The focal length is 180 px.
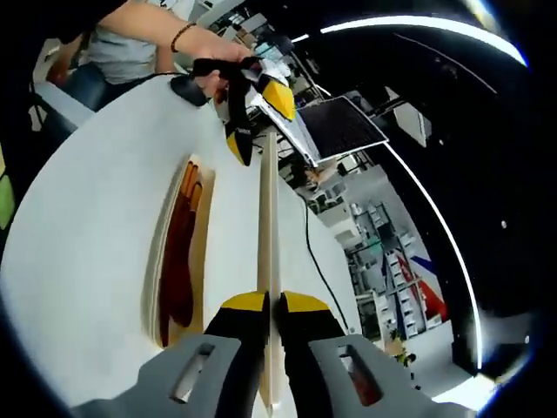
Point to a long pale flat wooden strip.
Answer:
[268,218]

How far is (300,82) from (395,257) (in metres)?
5.667

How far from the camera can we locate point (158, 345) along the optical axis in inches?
3.91

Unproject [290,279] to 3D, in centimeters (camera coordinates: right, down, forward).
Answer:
(2.8, 14.6, 35.4)

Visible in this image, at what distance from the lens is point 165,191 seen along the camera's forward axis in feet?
0.620

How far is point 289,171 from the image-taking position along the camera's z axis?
2.331 meters

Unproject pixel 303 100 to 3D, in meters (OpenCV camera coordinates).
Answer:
(0.812, -3.241, 4.790)

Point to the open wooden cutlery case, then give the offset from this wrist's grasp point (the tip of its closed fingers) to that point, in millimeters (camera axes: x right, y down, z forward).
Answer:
[157, 261], offset (-125, -4, 16)

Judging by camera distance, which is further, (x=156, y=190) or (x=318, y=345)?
(x=156, y=190)

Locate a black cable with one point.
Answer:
(311, 252)

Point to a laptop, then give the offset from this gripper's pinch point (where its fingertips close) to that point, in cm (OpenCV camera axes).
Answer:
[335,122], offset (19.2, -35.2, 43.1)

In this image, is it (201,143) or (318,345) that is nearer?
(318,345)

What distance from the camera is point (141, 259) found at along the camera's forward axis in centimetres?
13.0

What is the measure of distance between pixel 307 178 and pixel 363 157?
4.474 m

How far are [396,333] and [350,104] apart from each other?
10.335ft

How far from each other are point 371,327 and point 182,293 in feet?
11.830

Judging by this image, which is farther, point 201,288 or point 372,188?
point 372,188

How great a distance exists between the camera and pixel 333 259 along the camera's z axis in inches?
29.65

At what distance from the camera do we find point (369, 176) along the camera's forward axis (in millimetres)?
5439

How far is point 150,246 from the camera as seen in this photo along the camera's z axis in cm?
14.5

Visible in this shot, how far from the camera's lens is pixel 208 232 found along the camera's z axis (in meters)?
0.224

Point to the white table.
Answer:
[87,235]
